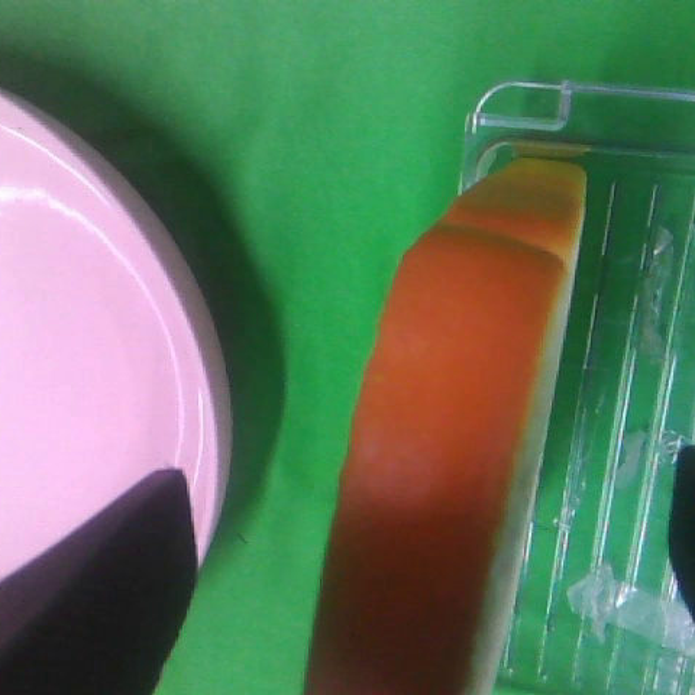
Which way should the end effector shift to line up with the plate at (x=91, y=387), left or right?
left
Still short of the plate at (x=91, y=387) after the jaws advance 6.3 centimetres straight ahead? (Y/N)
Y
